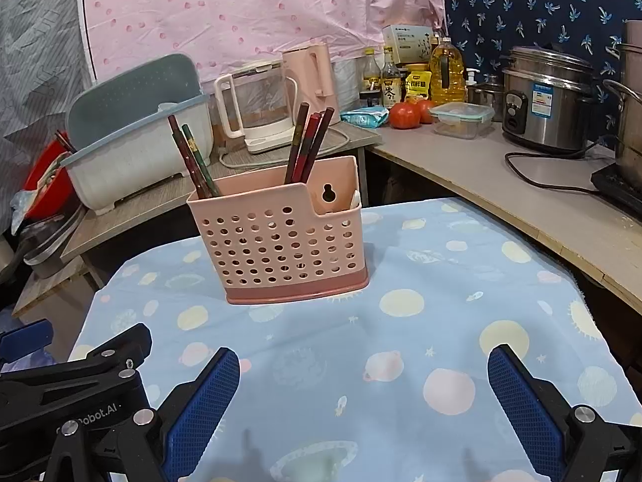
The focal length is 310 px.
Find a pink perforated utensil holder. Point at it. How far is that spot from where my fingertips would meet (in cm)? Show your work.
Where the fingertips would meet: at (367, 350), depth ~ 12.9 cm
Pink perforated utensil holder: at (277, 241), depth ~ 31.5 cm
Forward = object depth - fingertip depth = 31.5 - 12.9 = 18.6 cm
Right of the fingertips ~ -9.2 cm
Down from the fingertips ~ -6.1 cm
Total distance = sqrt(forward**2 + right**2 + down**2) = sqrt(18.6**2 + (-9.2)**2 + (-6.1)**2) = 21.6 cm
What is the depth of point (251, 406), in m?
0.251
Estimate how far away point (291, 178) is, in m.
0.276
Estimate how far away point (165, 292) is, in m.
0.388
